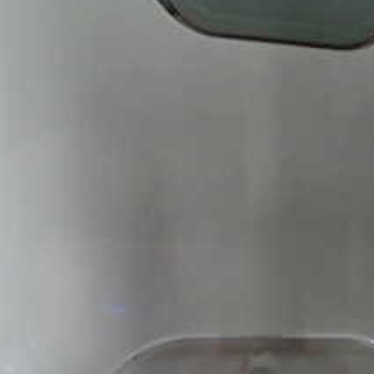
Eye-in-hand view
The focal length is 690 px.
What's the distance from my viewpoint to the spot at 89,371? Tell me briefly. Maybe 0.202 metres.
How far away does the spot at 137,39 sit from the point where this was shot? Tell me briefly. Looks like 0.206 metres.
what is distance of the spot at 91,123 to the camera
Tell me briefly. 0.208 metres.
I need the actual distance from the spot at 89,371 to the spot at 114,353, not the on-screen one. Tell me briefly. About 0.009 metres.
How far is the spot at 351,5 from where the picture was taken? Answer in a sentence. It's about 0.203 metres away.
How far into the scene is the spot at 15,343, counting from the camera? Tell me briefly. 0.202 metres.
